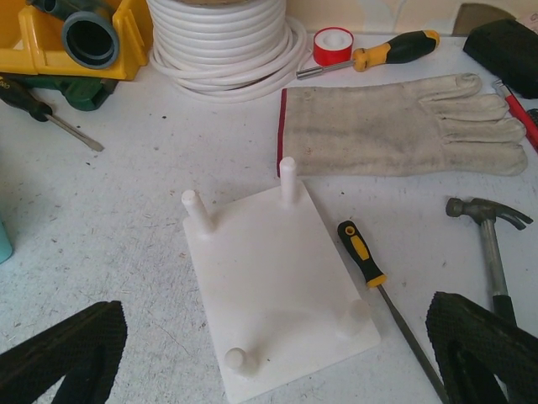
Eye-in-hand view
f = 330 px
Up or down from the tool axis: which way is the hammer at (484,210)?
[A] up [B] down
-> B
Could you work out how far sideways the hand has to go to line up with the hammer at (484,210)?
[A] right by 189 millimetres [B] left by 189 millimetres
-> A
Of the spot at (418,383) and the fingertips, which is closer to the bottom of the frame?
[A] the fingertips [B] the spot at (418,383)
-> B
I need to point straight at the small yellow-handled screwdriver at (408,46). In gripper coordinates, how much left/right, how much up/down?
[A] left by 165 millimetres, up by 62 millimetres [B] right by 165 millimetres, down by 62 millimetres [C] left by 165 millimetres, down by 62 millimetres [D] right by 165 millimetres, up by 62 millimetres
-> D
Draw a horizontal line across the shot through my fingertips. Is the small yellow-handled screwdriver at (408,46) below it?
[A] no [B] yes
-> A
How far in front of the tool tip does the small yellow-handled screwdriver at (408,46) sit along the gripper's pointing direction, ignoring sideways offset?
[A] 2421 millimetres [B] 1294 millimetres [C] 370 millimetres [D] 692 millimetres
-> C
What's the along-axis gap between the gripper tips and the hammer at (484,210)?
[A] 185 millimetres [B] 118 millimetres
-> A
